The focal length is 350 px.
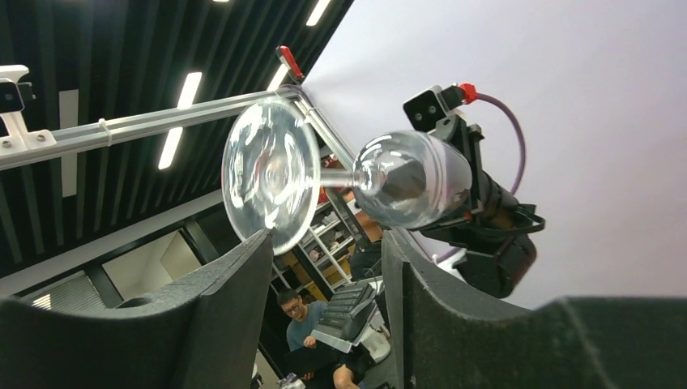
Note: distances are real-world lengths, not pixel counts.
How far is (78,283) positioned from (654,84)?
4259 mm

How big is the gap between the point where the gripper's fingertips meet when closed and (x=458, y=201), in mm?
156

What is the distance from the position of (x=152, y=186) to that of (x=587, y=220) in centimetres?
363.3

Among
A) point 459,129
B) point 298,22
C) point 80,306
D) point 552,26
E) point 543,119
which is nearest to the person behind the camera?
point 459,129

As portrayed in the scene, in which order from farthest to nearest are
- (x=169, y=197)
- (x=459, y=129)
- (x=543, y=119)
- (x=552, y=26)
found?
1. (x=169, y=197)
2. (x=543, y=119)
3. (x=552, y=26)
4. (x=459, y=129)

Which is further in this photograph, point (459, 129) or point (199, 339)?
point (459, 129)

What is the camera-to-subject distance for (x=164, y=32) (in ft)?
6.622

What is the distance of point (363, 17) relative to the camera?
769mm

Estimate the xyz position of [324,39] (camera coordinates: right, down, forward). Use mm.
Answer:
(-145, -1407, 3195)

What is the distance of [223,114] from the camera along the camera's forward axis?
777 millimetres

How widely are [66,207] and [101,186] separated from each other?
0.301m

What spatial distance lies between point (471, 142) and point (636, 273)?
1.783 ft

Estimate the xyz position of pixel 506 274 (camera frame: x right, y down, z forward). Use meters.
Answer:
(0.179, 0.088, 0.374)

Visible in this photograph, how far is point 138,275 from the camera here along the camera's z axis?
423.3 centimetres

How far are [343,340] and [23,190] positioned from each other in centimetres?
275.6

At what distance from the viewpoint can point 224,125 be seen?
344.1 centimetres

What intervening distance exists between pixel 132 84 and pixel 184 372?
254.3 cm

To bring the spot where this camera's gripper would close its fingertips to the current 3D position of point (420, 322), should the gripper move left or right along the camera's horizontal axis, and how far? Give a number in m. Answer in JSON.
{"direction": "right", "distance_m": 0.024}

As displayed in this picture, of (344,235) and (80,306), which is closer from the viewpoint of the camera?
(80,306)

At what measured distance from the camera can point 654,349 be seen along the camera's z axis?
0.100 ft

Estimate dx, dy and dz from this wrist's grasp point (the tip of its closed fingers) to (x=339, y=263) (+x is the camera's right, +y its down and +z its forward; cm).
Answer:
(0.1, 89.5, 432.9)

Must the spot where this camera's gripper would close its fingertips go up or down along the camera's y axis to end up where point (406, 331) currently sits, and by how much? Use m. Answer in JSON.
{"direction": "down", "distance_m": 0.017}

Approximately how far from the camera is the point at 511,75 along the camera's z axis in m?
0.632

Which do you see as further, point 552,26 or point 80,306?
point 80,306

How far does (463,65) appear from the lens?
2.221 feet

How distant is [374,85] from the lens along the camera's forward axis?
32.08 inches

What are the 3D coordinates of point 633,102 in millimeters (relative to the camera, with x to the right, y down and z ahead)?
(461, -141, 543)
